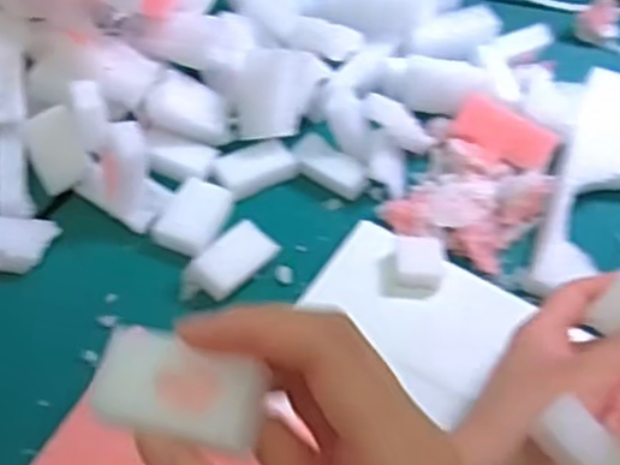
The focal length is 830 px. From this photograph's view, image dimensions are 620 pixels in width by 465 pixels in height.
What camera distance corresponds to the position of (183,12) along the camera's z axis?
486 mm

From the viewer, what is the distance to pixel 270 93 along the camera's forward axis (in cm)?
46.8

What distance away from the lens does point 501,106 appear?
49.3 cm

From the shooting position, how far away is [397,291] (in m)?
0.43

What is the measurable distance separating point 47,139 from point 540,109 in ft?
0.94

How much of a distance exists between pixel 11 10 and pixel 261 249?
0.21 metres

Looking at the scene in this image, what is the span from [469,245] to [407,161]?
6.9 cm

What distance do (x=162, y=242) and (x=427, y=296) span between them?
0.14 meters

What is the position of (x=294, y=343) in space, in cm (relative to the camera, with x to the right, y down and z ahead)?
(-0.4, 2.7, 20.8)

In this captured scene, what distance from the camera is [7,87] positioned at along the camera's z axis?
1.453 ft

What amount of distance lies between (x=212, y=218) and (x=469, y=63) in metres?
0.18

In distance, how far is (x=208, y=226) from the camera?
0.45 m

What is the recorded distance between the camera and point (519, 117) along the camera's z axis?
492mm

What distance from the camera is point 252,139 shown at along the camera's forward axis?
1.569 ft

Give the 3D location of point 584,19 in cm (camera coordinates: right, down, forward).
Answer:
(18.4, -14.5, 57.9)

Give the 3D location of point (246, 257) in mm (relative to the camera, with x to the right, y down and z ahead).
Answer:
(-33, 12, 425)

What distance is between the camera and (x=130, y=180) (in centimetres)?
42.9

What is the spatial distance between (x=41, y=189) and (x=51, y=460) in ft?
0.56
